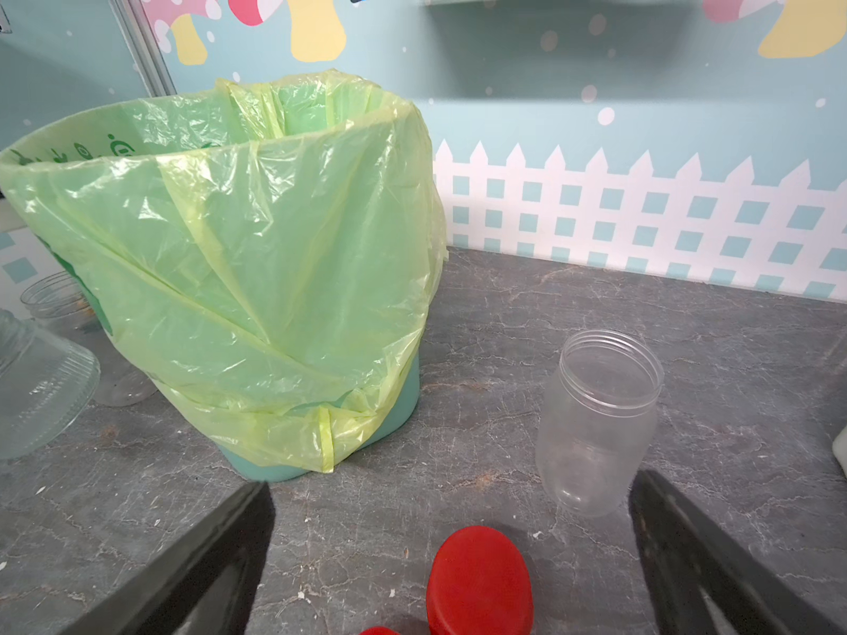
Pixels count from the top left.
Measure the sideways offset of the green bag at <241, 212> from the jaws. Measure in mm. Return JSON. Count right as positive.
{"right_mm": -94}
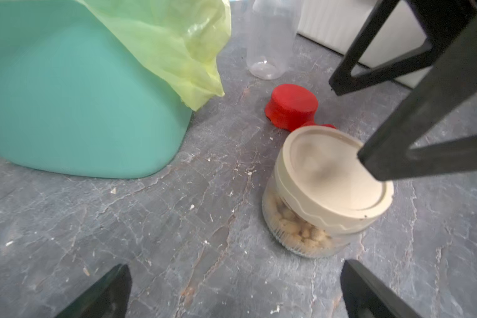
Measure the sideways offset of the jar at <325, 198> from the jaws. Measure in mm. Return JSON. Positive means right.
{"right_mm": 57}
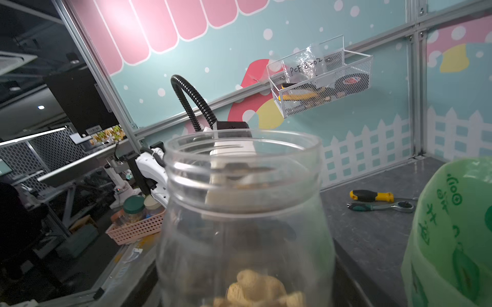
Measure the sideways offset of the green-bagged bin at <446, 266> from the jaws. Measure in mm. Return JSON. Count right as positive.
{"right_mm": 209}
